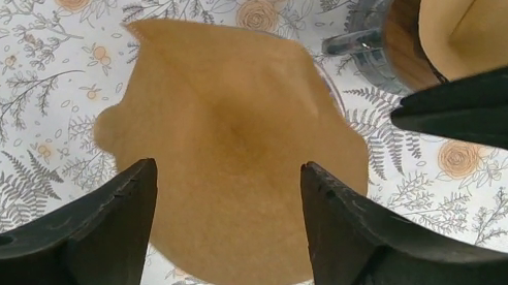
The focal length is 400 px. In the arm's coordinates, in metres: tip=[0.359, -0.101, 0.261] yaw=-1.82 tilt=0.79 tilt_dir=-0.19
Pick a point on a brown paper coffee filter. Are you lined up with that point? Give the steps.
Brown paper coffee filter: at (226, 128)
Spot straight below the gripper: (233, 146)
Gap right in the image ~ -0.003 m
Gap up in the image ~ 0.009 m
Image right, in the arm's axes = (cos(yaw), sin(yaw)) = (cos(-1.82), sin(-1.82)) = (-0.247, -0.969)
Image up, in the arm's axes = (-sin(yaw), cos(yaw)) = (0.969, -0.247)
Move = gap right * image right + gap up * image up = -0.003 * (-0.247, -0.969) + 0.009 * (0.969, -0.247) = (0.009, 0.001) m
Target = tip + move = (0.359, -0.101) + (0.009, 0.001) = (0.368, -0.100) m
Length of the move = sqrt(0.009**2 + 0.001**2) = 0.009 m
Lined up (within 0.02 m)? 0.009 < 0.02, so yes
